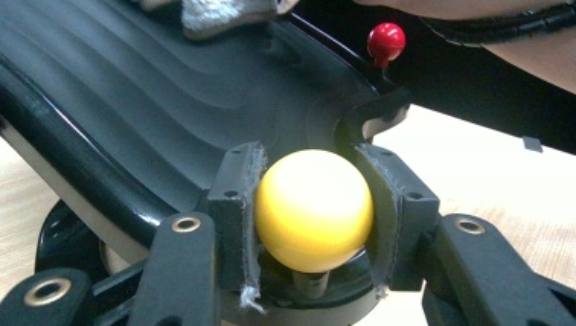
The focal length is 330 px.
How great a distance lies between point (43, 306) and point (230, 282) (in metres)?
0.038

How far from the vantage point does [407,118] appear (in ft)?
1.715

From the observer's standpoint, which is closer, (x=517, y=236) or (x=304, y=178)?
(x=304, y=178)

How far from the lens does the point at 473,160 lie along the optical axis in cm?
41.8

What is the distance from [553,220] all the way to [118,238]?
1.256 feet

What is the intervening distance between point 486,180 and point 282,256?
368mm

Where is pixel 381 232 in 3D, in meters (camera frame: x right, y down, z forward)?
(0.024, 0.018, 0.084)

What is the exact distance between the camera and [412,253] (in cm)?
7.8

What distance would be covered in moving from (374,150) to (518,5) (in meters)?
0.142

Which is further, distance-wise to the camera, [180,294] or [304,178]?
[304,178]

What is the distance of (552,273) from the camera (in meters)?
0.263

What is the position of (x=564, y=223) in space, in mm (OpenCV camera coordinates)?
(263, 57, 321)

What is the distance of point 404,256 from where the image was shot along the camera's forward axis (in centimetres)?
7.8

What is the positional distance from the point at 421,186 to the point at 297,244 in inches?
1.31

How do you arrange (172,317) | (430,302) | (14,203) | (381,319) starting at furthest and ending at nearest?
1. (14,203)
2. (381,319)
3. (430,302)
4. (172,317)

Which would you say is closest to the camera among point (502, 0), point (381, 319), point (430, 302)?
point (430, 302)

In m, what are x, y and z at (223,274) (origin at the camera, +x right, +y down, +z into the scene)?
(-0.015, 0.026, 0.077)

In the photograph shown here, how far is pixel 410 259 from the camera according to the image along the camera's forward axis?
0.079 meters

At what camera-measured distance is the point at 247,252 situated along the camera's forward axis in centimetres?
7.8

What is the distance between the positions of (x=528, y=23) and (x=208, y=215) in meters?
0.197

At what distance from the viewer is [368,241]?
0.093 metres

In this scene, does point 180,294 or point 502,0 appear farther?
point 502,0

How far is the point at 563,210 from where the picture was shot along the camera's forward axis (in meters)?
0.339
